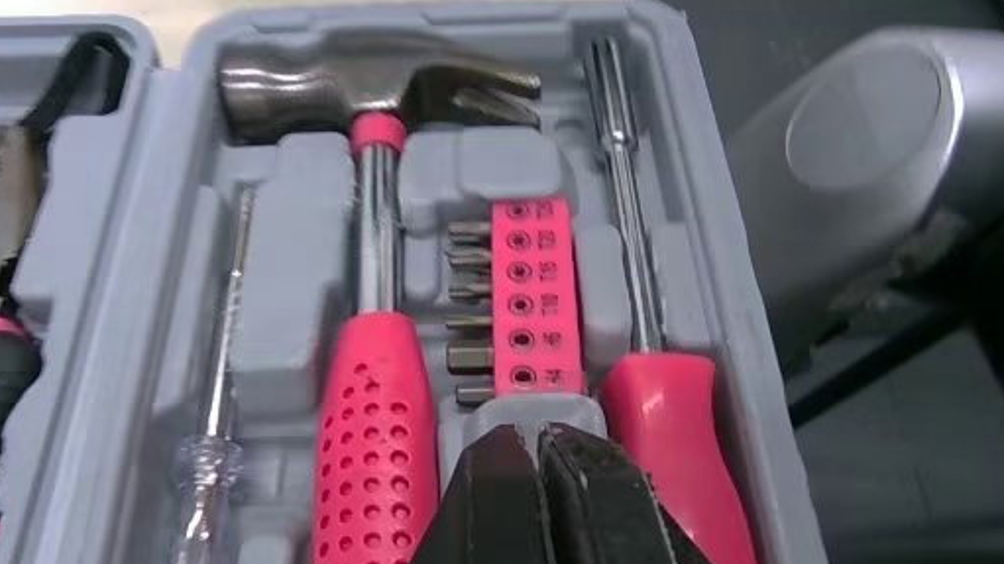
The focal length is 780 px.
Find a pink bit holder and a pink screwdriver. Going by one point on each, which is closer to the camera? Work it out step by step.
Pink bit holder: at (511, 295), depth ≈ 15.1 cm
Pink screwdriver: at (680, 472), depth ≈ 12.9 cm
Depths: 12.9 < 15.1
Closer: pink screwdriver
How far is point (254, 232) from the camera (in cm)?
15.9
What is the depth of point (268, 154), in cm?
17.5
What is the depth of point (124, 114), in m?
0.174
